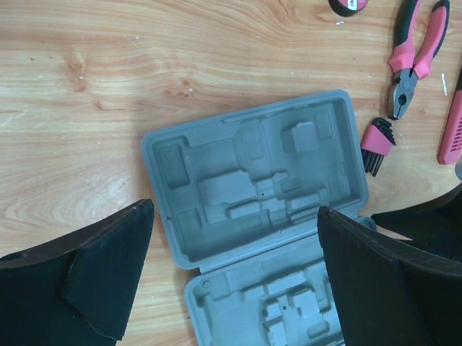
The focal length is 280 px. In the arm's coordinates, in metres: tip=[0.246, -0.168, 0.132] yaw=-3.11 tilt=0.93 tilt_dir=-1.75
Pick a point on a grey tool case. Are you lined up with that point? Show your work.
Grey tool case: pixel (242, 179)
Going straight down, the gripper lands at: (204, 199)
Gap right in the picture ≈ 0.037 m
Gap up in the picture ≈ 0.019 m
Picture right, in the arm's axes = (cos(yaw), sin(yaw)) = (cos(-3.11), sin(-3.11)) = (-1.000, -0.032)
Picture up, in the arm's axes = (-sin(yaw), cos(yaw)) = (0.032, -1.000)
Move = gap right × picture right + gap up × picture up = 0.037 × (-1.000, -0.032) + 0.019 × (0.032, -1.000) = (-0.036, -0.020) m
Target = tip + move = (0.246, -0.168) + (-0.036, -0.020) = (0.210, -0.188) m
Length of the move = √((-0.036)² + (-0.020)²) = 0.041 m
Lined up (within 0.02 m)? 0.041 ≥ 0.02, so no
